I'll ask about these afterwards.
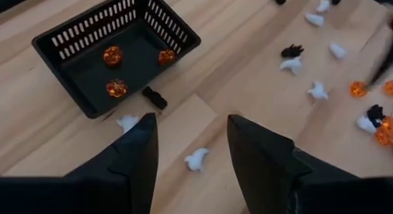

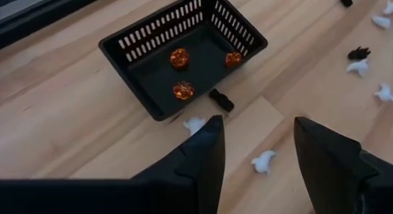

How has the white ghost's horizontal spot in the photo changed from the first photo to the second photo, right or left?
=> Right
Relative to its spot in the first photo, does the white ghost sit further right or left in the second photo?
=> Right
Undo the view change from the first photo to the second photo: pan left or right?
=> Right
